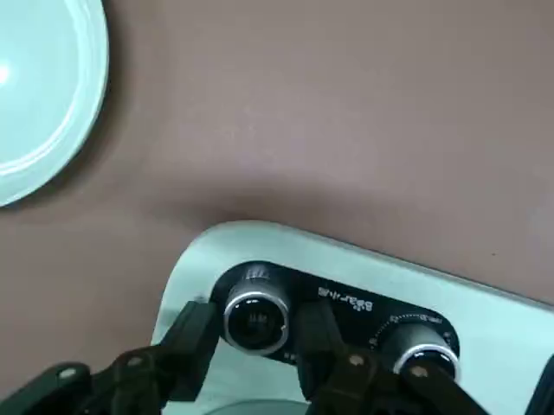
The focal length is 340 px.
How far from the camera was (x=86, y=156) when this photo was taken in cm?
22.4

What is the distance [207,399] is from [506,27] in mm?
292

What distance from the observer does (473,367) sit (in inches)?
7.07

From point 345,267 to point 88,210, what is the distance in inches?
6.95

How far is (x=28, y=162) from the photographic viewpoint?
8.46 inches

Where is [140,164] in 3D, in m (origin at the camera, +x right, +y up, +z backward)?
(-0.094, 0.031, -0.225)

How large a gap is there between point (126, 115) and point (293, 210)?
0.13m

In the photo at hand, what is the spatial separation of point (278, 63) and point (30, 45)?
0.519 feet

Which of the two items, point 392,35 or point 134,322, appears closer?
point 392,35

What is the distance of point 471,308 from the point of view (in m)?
0.18

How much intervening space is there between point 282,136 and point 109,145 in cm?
11.6

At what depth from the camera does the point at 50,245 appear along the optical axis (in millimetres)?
231

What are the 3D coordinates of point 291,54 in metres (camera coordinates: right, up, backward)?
(0.008, 0.102, -0.216)

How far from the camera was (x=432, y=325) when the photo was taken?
0.17 m

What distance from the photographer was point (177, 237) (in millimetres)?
230

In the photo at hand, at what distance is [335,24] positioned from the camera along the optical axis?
0.703ft

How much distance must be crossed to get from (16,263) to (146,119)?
0.14 meters

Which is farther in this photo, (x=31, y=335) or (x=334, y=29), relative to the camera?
(x=31, y=335)

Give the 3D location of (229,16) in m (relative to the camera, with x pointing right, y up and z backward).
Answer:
(-0.032, 0.125, -0.214)

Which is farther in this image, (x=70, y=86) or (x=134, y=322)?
(x=134, y=322)

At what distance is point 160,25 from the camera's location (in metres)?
0.21
